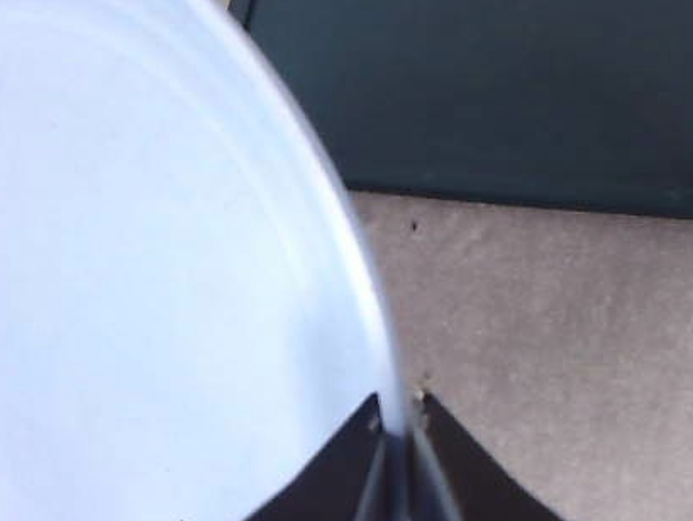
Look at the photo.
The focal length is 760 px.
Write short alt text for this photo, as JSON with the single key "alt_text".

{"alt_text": "Close-up of a gripper at the curved edge of a pale, round object, with a grey-brown surface and a dark panel behind."}

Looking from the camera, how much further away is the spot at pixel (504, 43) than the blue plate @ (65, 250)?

7.5in

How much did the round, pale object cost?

Can't tell from the photo.

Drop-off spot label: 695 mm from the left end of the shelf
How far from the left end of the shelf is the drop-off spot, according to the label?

The label puts the drop-off spot 695 mm from the left end of the shelf.

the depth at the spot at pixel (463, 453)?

4.1in

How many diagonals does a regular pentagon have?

Five diagonals.

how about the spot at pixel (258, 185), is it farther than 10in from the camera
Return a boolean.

false

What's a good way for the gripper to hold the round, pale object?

Pinch it gently by the rim.

